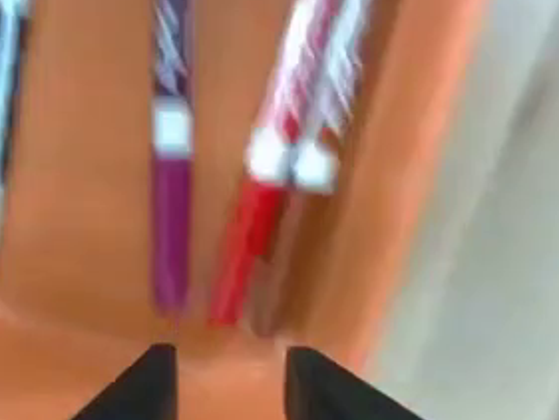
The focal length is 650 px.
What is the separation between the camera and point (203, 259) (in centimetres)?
19.4

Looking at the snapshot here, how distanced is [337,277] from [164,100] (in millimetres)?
69

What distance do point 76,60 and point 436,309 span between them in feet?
0.424

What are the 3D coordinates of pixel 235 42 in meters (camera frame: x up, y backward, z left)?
(0.046, -0.185, 0.013)

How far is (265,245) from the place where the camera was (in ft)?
0.617

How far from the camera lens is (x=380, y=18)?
0.180 metres

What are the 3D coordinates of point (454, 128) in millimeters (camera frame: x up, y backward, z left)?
(22, -192, -48)

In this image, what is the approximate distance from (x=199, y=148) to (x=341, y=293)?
58mm

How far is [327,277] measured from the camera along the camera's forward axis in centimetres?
18.8

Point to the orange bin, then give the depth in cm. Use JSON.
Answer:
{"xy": [168, 204], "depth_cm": 18.5}

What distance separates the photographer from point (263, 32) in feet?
0.606

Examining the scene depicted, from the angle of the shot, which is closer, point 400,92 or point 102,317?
point 400,92

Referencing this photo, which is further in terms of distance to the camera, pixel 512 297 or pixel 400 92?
pixel 512 297

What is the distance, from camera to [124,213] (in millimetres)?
194

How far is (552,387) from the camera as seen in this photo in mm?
200

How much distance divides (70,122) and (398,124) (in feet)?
0.309

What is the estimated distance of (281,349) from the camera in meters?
0.194
